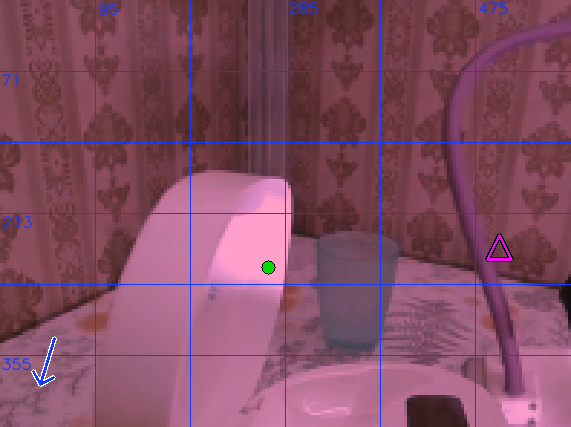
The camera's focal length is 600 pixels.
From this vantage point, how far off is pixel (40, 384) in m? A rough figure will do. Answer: 0.50 metres.
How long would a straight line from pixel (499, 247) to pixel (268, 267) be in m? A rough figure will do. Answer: 0.74 metres.
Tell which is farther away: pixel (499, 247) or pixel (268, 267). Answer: Pixel (499, 247).
